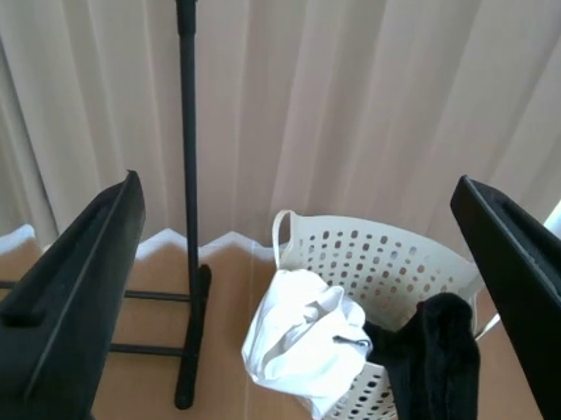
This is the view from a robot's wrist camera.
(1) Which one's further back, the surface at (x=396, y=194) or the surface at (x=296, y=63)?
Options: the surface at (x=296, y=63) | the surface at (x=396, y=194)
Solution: the surface at (x=396, y=194)
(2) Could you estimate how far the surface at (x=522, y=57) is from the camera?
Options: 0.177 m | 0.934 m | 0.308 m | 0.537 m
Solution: 0.934 m
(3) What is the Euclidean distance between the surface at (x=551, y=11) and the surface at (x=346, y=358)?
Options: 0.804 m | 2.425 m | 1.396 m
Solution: 0.804 m
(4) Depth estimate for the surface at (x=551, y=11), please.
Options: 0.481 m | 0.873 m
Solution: 0.873 m
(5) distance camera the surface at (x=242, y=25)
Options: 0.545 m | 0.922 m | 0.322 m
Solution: 0.922 m
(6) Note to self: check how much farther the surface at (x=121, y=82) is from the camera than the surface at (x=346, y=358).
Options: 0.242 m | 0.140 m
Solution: 0.242 m
